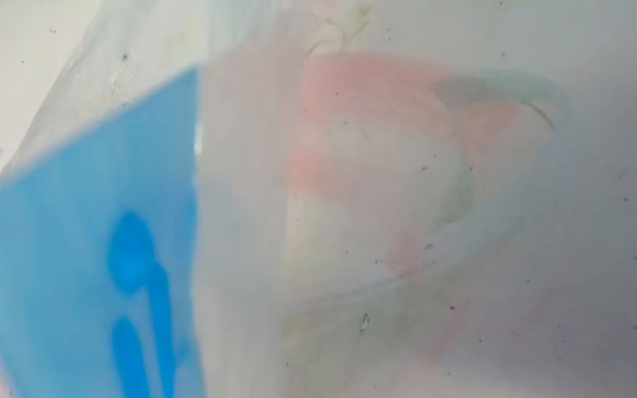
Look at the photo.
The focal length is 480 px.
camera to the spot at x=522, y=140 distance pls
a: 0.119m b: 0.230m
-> b
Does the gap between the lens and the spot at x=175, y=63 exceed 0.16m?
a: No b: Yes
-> b
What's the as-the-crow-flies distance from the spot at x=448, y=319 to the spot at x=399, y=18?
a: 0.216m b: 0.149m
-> b
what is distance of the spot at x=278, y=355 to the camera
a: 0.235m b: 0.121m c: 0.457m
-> a
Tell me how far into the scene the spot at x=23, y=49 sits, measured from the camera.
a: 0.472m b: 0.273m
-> a
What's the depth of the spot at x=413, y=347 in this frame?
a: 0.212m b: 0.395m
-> a
